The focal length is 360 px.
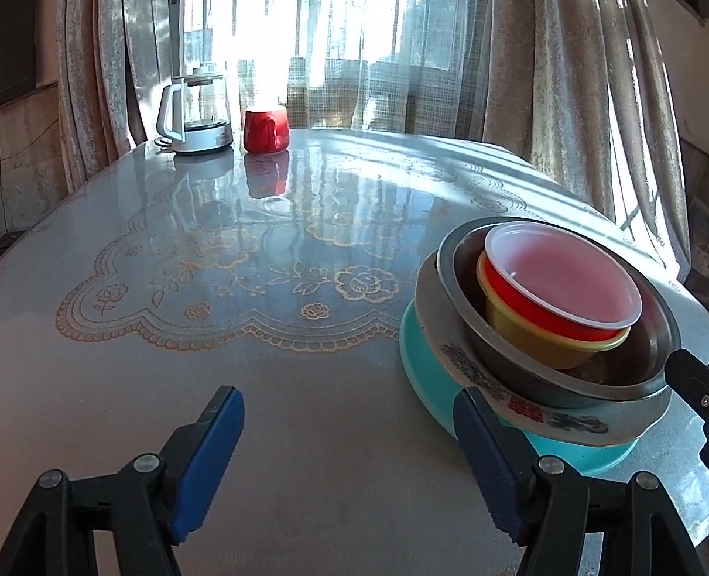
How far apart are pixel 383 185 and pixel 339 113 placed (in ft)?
2.281

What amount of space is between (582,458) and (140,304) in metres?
0.346

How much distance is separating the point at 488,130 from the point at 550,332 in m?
1.035

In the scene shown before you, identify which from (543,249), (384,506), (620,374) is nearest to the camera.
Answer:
(384,506)

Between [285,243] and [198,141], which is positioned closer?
[285,243]

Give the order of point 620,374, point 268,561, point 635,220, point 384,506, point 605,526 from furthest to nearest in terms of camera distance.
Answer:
point 635,220, point 620,374, point 384,506, point 268,561, point 605,526

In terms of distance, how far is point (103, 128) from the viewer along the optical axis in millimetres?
903

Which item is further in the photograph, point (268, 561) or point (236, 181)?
point (236, 181)

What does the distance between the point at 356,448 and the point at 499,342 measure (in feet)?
0.312

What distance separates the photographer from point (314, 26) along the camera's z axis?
932 mm

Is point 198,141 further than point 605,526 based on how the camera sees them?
Yes

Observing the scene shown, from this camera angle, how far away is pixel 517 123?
97.3 cm

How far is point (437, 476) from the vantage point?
0.560ft

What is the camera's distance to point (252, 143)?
0.619 m

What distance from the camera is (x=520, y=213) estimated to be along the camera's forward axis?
1.594 ft

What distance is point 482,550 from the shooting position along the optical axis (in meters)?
0.134

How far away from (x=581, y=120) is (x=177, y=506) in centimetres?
117.4

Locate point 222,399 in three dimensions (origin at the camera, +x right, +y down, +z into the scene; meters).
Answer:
(-0.041, 0.034, 0.102)

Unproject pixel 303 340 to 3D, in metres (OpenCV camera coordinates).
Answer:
(-0.036, 0.037, 0.249)

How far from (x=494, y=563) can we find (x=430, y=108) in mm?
1223

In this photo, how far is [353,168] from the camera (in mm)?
585

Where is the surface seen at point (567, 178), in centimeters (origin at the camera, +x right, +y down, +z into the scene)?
(62.9, -32.3, 89.2)

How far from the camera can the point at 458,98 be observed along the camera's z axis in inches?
41.60
